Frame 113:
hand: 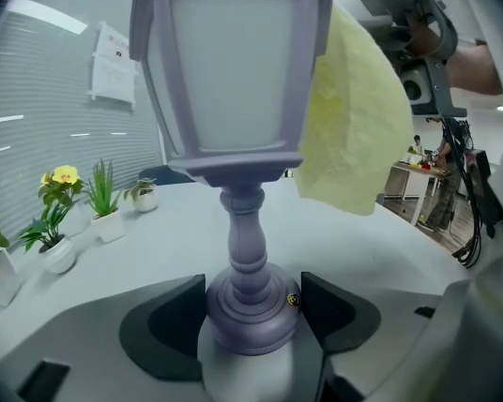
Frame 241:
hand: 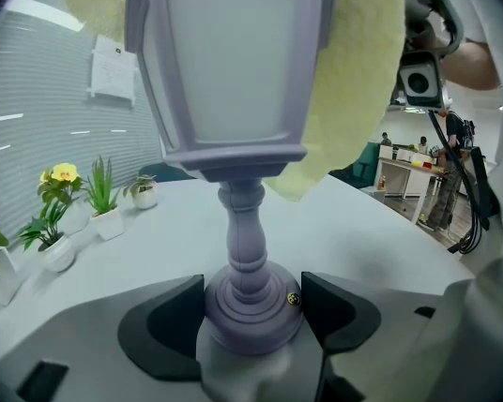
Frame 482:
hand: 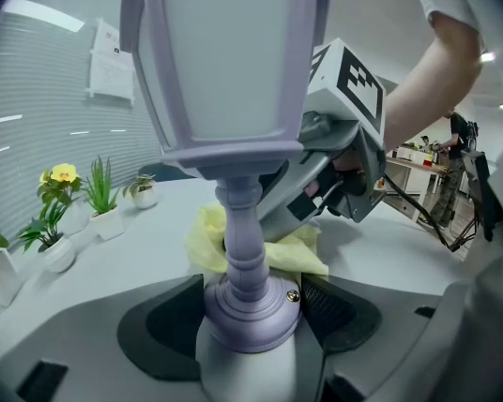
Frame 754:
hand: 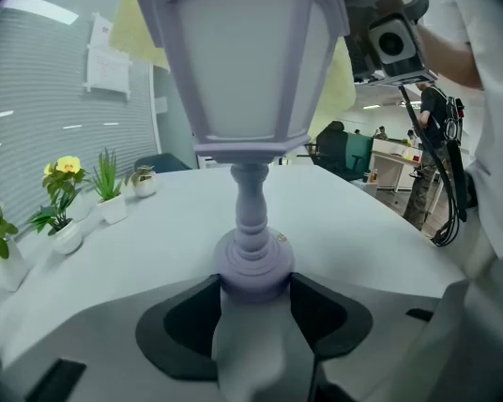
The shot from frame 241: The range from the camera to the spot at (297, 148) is 4.5 centimetres.
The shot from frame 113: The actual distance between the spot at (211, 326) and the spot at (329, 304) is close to 7.3 centimetres.
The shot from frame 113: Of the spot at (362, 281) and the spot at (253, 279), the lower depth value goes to the spot at (253, 279).
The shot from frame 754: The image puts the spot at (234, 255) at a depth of 10.5 centimetres.
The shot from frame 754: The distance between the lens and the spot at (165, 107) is 154.0 centimetres.
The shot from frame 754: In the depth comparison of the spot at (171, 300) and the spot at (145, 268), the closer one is the spot at (171, 300).
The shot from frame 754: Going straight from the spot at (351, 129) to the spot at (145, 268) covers 418.5 centimetres.
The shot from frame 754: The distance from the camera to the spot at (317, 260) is 13.4 centimetres.
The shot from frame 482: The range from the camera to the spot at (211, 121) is 4.0 centimetres.
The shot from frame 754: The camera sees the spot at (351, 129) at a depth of 284.3 centimetres.
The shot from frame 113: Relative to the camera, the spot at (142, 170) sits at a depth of 71.6 centimetres.
